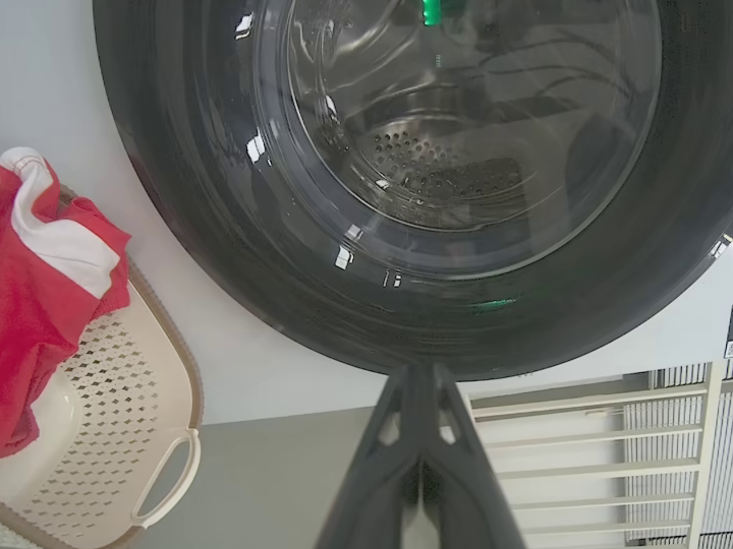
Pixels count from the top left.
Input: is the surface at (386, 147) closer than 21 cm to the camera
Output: no
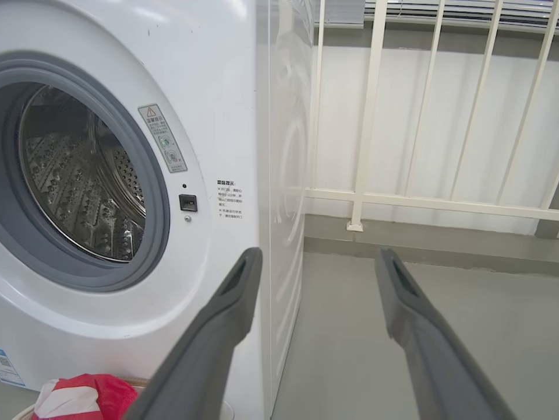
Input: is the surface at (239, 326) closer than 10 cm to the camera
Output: yes
